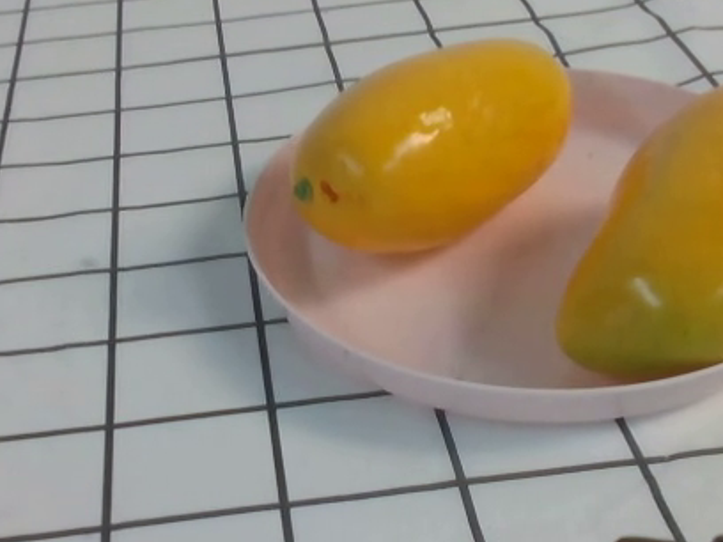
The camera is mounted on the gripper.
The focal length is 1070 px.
Would a 10 centimeters slot accommodate the yellow fruit at (443,137) widthwise? Answer yes or no. -> yes
Range to the pink plate (cm)? -> 33 centimeters
Length of the straight line joining the yellow fruit at (443,137) and the pink plate at (447,328) (cm)? -> 6 centimeters
